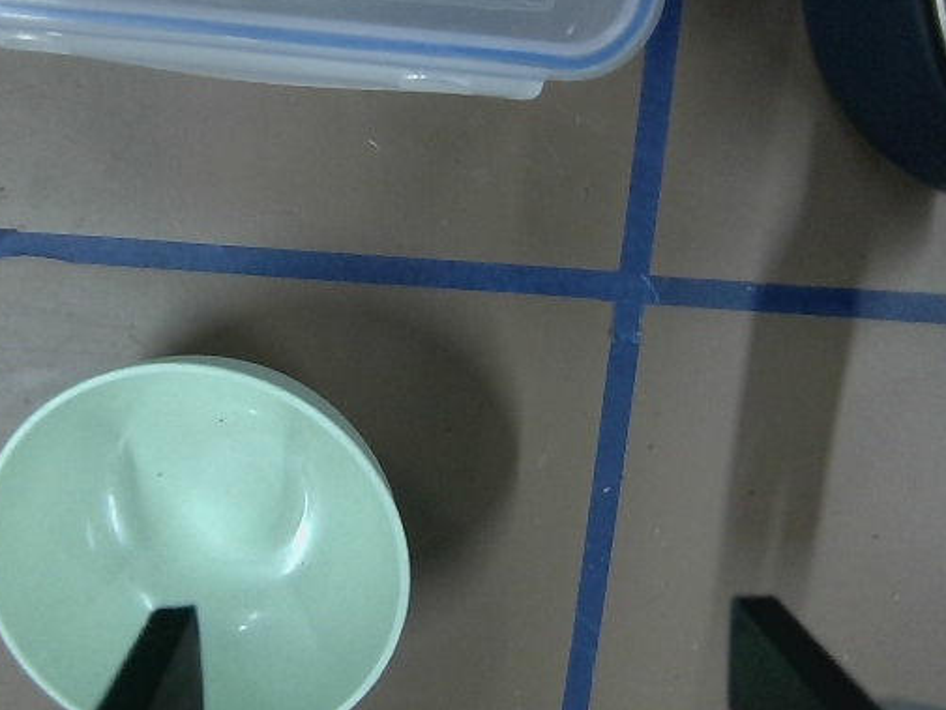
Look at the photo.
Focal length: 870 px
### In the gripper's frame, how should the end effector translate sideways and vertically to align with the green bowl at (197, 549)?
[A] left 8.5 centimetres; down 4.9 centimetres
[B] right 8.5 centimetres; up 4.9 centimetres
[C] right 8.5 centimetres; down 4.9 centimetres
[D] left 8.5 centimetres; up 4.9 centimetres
A

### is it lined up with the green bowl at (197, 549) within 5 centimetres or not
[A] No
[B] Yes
A

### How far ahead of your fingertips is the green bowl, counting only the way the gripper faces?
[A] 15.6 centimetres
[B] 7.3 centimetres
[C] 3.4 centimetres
A

